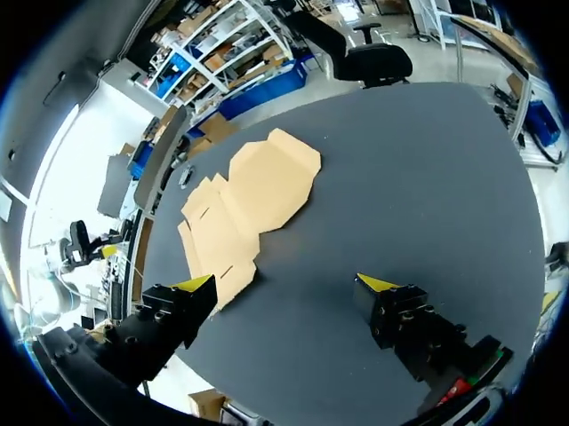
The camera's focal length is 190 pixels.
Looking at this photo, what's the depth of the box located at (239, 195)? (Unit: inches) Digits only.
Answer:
16.0
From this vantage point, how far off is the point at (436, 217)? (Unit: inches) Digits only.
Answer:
7.4
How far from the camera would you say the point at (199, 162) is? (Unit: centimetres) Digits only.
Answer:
61.9
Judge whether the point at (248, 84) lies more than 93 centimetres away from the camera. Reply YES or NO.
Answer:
YES
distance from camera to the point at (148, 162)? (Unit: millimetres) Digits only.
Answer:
1478
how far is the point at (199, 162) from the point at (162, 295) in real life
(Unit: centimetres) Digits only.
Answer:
65.2
